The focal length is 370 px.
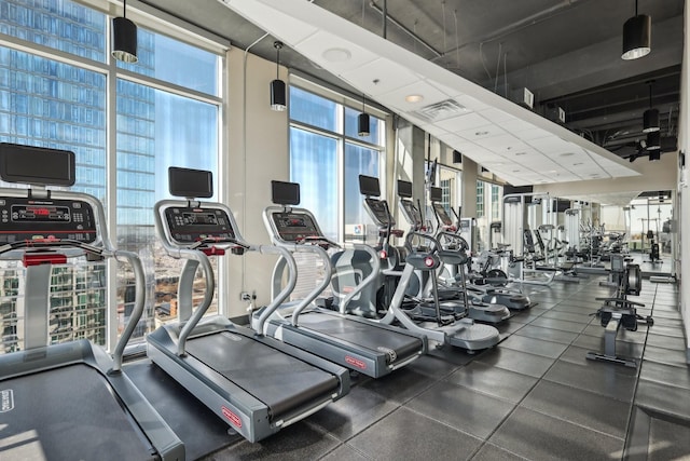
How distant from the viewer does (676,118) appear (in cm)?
969

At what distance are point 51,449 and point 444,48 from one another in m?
6.00

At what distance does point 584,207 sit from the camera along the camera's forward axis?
13.0m

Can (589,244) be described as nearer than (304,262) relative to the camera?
No

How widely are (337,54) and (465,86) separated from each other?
1729 mm

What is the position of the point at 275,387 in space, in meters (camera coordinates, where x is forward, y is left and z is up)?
(2.38, 0.45, -1.01)

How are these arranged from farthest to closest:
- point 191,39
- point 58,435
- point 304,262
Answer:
point 304,262 → point 191,39 → point 58,435

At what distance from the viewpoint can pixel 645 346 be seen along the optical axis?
3941 millimetres

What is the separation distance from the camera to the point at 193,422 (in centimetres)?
238

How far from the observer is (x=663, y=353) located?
370cm

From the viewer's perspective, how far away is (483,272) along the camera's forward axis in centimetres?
655

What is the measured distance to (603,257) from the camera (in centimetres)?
971

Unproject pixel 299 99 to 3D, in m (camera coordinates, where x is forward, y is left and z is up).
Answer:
(6.20, 0.77, 2.20)

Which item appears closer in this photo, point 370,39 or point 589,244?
point 370,39

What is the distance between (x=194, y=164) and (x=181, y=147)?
26 cm

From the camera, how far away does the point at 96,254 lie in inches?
95.0

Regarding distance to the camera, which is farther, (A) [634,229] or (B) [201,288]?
(A) [634,229]

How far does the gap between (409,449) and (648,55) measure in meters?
6.38

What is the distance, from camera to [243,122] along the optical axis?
17.1ft

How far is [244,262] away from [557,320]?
14.4 ft

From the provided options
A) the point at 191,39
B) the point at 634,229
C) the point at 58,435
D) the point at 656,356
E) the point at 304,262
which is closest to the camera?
the point at 58,435

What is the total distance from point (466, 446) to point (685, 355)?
119 inches

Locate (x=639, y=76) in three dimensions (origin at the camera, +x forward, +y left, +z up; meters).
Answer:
(6.52, -5.23, 2.74)
